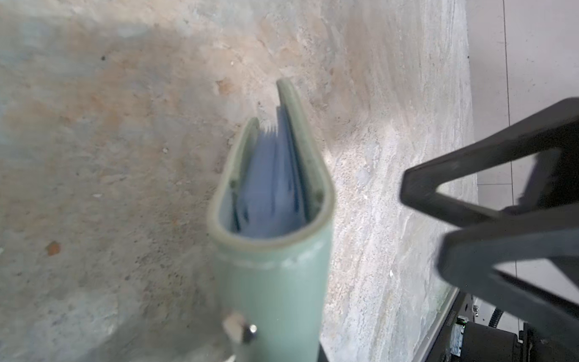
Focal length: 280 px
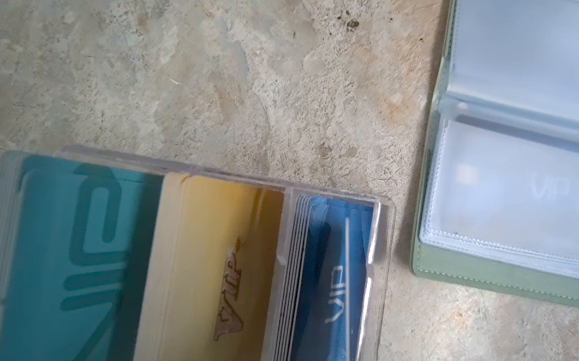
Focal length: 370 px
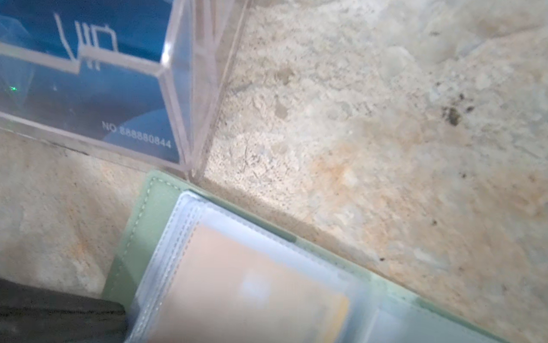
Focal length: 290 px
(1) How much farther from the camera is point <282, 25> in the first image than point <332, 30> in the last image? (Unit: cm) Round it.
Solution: 4 cm
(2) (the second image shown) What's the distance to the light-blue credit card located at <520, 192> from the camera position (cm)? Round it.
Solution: around 16 cm
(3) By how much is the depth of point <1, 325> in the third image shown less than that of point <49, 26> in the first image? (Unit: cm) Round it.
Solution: 3 cm
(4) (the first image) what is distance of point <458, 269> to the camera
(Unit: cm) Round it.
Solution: around 9 cm
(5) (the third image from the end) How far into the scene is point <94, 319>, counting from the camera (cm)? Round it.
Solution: around 9 cm
